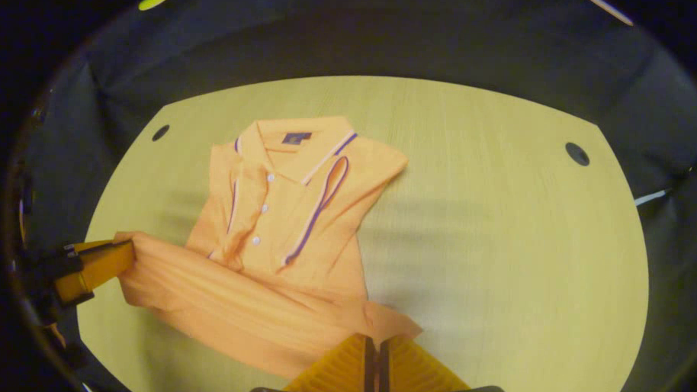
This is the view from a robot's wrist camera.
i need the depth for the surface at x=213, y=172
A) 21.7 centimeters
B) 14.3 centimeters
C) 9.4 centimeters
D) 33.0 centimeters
D)
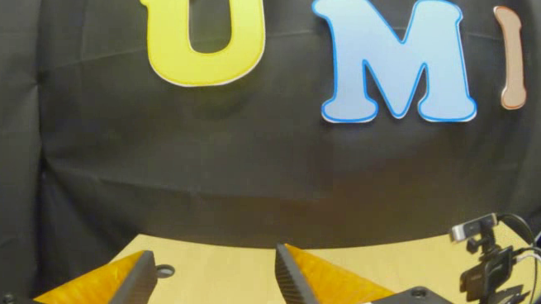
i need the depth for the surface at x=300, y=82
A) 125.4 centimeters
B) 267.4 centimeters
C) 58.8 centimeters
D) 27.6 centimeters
C)
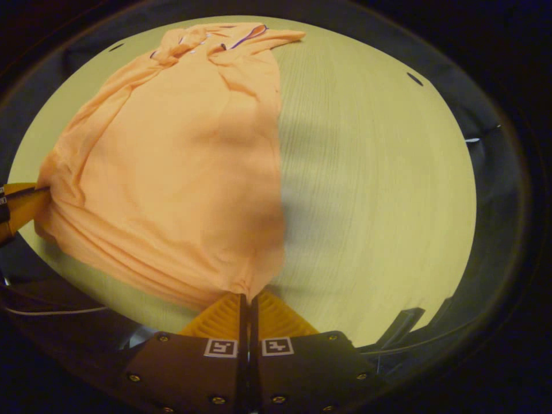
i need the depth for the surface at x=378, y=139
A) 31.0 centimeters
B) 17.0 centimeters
B)
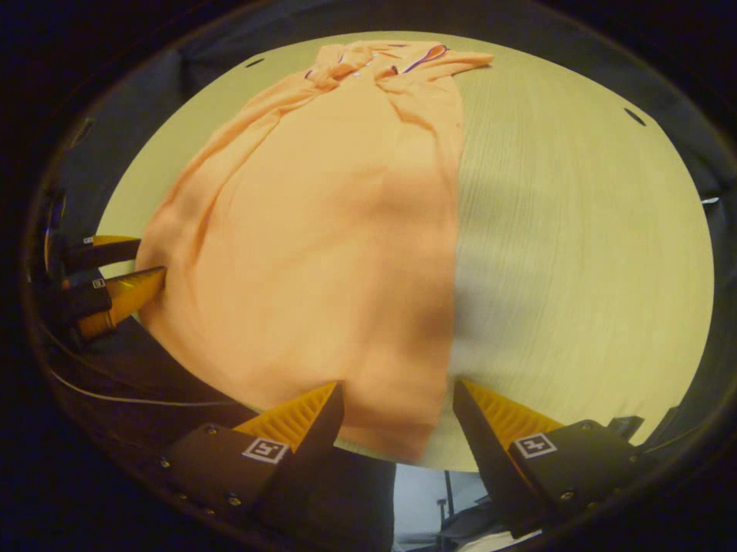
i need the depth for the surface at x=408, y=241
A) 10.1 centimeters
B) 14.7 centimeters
B)
